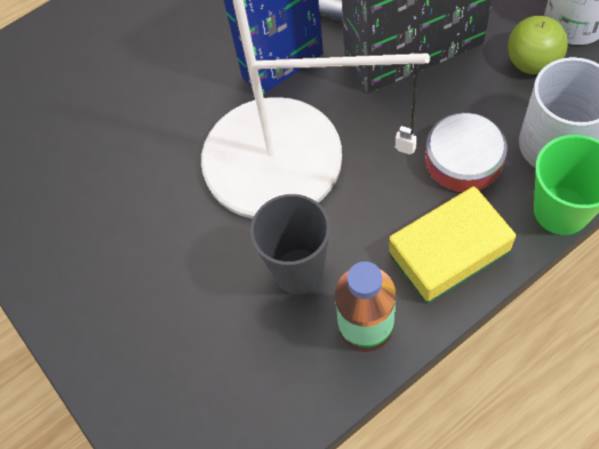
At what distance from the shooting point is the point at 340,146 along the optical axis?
869 mm

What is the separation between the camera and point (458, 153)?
82.6 cm

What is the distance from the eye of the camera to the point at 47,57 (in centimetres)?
97.9

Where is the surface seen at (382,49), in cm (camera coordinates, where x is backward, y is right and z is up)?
(-85.6, 9.0, 19.1)

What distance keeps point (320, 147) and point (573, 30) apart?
0.325m

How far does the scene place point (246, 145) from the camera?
0.878 metres

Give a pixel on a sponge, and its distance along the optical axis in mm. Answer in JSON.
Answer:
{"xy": [450, 245], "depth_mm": 774}

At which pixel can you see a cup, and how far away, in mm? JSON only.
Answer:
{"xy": [292, 240], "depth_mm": 809}

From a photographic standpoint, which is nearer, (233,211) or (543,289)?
(233,211)

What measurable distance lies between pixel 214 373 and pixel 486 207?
318 mm

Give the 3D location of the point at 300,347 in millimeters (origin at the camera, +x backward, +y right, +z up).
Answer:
(-779, 1, -122)

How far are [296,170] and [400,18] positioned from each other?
0.195m

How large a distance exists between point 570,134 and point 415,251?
19.4cm

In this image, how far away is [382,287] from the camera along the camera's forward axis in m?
0.690

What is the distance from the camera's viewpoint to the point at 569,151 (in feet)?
2.578

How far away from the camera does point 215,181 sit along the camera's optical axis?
0.860 m

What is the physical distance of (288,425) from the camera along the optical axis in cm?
74.5
